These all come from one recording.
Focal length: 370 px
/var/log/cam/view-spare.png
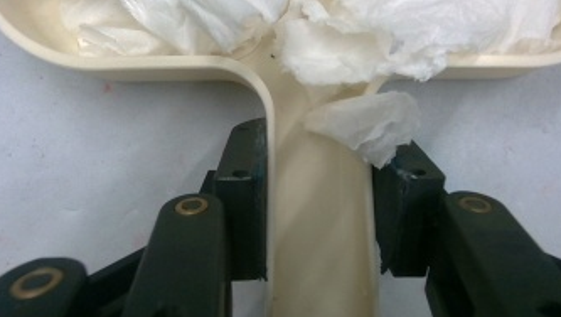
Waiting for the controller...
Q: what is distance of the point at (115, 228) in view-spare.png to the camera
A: Around 106 mm.
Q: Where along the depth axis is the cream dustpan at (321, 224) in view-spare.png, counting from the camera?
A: Around 90 mm.
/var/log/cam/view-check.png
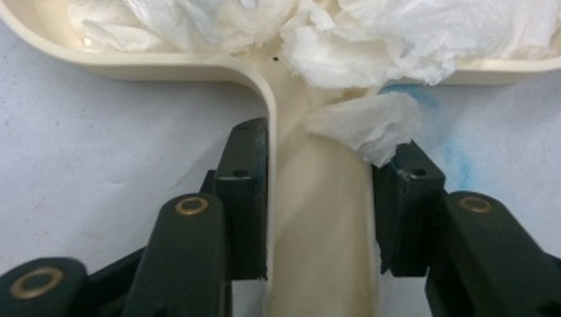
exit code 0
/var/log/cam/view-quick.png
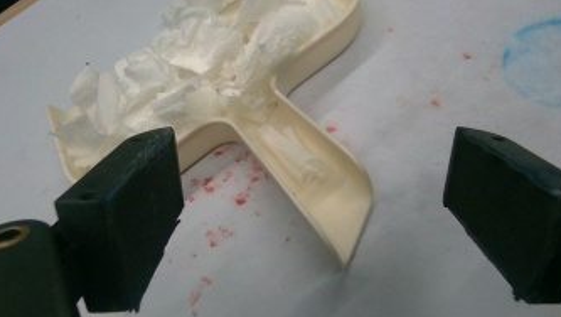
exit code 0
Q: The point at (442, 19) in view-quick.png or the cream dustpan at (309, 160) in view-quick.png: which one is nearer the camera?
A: The cream dustpan at (309, 160) in view-quick.png.
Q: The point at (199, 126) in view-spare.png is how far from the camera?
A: Around 109 mm.
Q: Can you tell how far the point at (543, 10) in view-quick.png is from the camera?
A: Around 159 mm.
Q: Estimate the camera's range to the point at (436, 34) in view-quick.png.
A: Around 172 mm.
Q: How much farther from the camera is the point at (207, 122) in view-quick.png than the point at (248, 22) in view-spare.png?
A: 78 mm.
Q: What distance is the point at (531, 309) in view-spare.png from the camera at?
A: Around 44 mm.
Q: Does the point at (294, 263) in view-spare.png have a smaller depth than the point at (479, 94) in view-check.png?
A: Yes.
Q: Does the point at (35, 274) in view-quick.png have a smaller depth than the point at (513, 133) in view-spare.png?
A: Yes.
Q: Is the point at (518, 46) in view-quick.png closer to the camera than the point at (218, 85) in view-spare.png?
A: No.
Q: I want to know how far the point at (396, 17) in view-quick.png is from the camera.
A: Around 186 mm.
